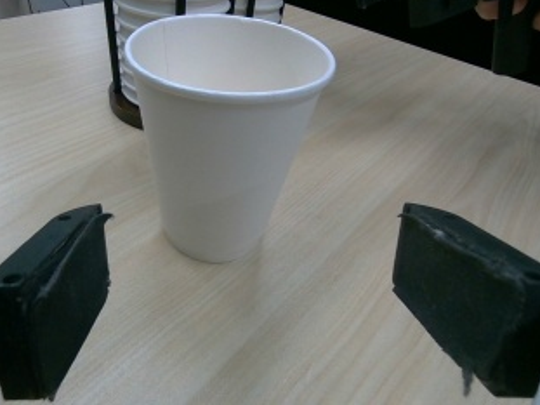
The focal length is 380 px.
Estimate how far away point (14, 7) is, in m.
1.267
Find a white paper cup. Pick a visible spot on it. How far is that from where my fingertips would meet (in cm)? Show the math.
Where the fingertips would meet: pixel (254, 222), depth: about 11.4 cm
White paper cup: pixel (233, 72), depth: about 19.9 cm
Forward = object depth - fingertip depth = 19.9 - 11.4 = 8.5 cm
Right of the fingertips: about -0.4 cm
Down from the fingertips: about -7.3 cm
Straight-line distance = sqrt(forward^2 + right^2 + down^2) = sqrt(8.5^2 + (-0.4)^2 + (-7.3)^2) = 11.2 cm
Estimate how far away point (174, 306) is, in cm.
18.7
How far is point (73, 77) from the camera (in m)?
0.353
